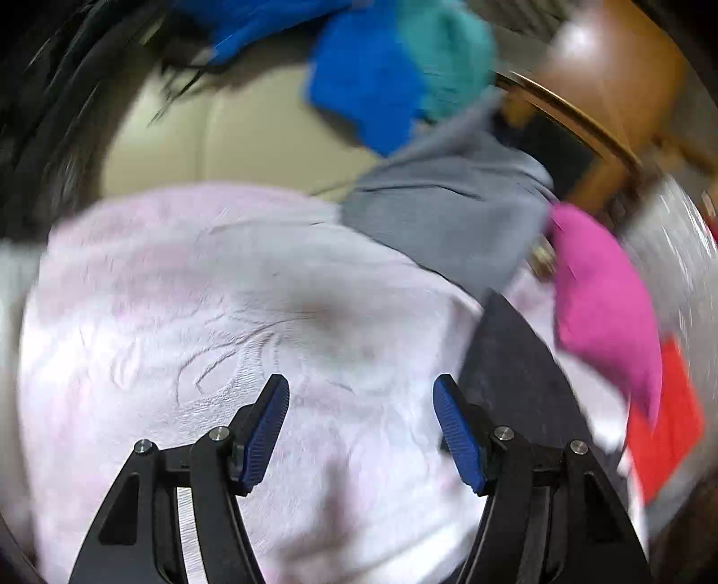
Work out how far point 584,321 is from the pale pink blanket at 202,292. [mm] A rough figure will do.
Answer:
381 millimeters.
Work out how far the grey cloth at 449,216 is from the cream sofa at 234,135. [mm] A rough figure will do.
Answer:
269 millimeters.
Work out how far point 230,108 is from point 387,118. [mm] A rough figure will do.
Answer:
182 millimeters.
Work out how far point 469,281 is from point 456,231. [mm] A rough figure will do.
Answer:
66 millimeters.
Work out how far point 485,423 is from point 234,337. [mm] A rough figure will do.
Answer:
152 millimeters.
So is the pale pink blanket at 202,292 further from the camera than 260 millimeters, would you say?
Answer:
No.
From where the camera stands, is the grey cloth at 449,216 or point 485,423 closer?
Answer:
Point 485,423.
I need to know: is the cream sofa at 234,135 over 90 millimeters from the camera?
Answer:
Yes.
